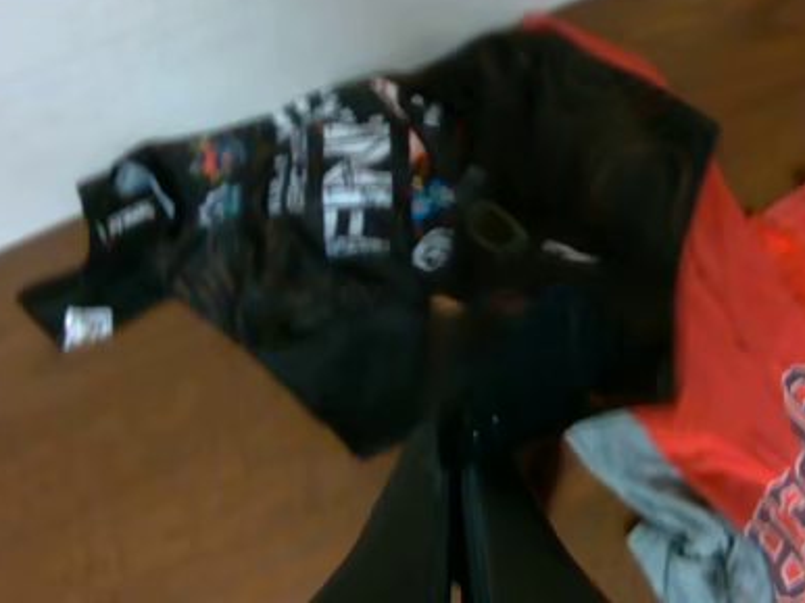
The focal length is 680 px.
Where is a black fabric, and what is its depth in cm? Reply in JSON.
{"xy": [274, 234], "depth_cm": 51.2}
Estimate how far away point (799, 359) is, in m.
0.44
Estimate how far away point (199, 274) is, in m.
0.51
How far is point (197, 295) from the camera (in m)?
0.51
